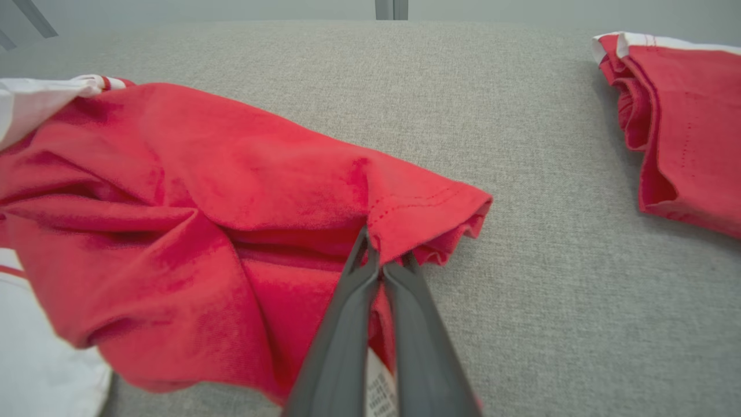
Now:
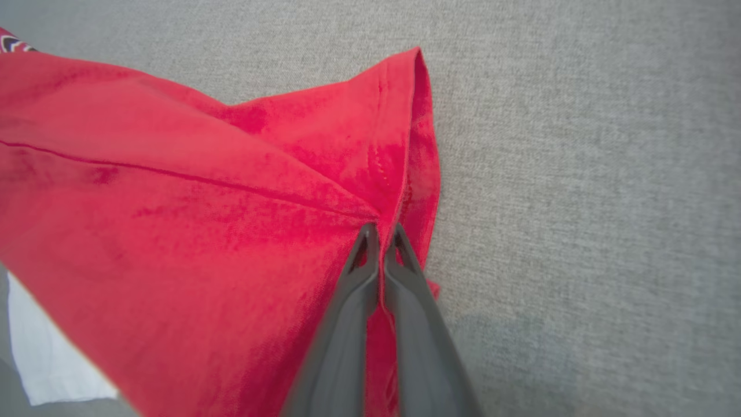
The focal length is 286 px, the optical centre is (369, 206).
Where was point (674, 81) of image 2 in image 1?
[534, 147]
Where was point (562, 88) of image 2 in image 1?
[470, 151]
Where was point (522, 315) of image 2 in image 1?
[463, 292]
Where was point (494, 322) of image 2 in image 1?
[444, 299]
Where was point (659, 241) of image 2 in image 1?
[540, 237]
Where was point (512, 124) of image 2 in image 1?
[442, 171]
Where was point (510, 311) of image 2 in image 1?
[454, 290]
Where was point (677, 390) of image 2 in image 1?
[574, 333]
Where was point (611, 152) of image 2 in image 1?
[503, 186]
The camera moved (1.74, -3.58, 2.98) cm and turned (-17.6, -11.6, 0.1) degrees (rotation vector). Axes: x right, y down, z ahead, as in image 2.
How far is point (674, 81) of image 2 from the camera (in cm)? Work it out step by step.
Same point in image 1: (534, 147)
Lens distortion: too large to triangulate
Estimated depth: about 9.8 cm
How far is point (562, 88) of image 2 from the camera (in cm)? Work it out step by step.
Same point in image 1: (470, 151)
Lens distortion: small
Corrected for the turn = (470, 151) rotated by (17.6, 11.6, -0.1) degrees = (560, 38)
Shift in y = 38 - 88 = -50 px
Pixels from centre = 38 - 206 = -168 px
Depth = (focal length * move down - pixels from centre * move ahead) / shift = (286 * (-3.58) - (-168) * 2.98) / (-50) = (-1023.88 - (-500.64)) / (-50) = -523.24 / (-50) = 10.5 cm
